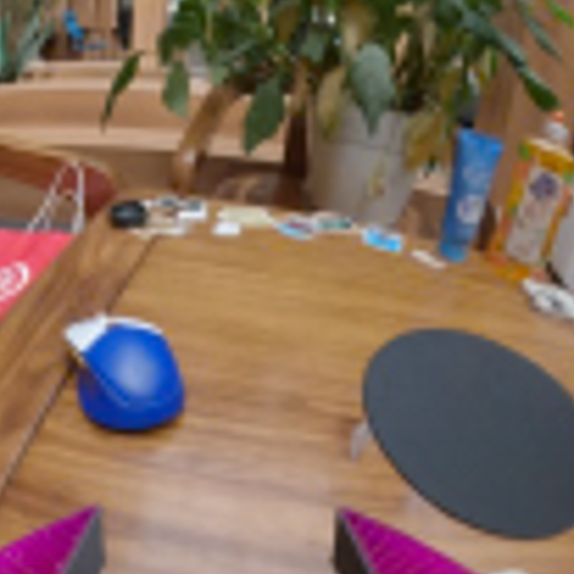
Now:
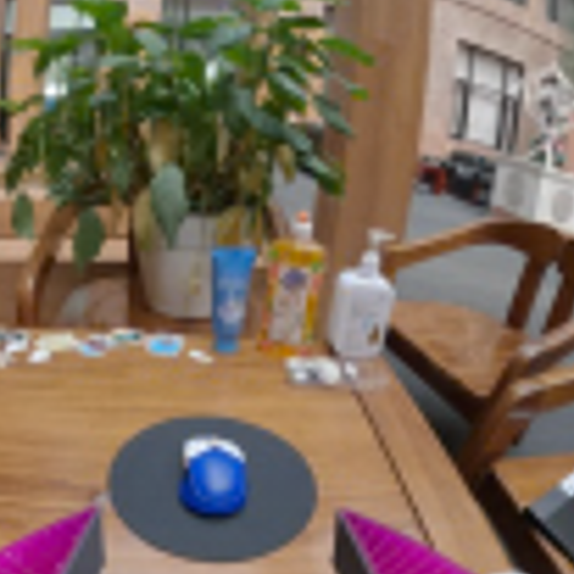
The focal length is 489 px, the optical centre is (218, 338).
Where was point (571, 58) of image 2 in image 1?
out of view
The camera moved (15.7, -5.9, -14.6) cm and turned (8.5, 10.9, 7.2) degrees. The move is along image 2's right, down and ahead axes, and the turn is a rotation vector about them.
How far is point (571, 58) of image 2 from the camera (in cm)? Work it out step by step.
Same point in image 1: out of view, so can't triangulate
Depth by eye ≈ 591.8 cm
